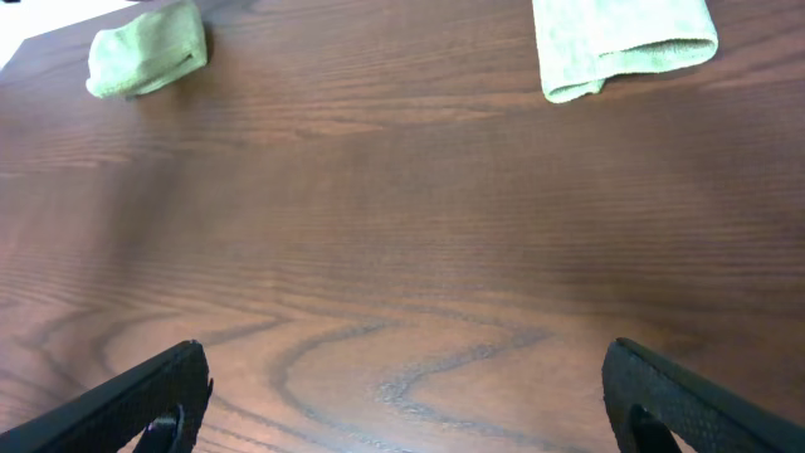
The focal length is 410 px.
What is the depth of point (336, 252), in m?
0.342
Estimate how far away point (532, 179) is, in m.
0.307
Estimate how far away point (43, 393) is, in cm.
39.3
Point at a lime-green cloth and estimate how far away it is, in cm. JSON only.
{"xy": [146, 52], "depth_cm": 53.4}
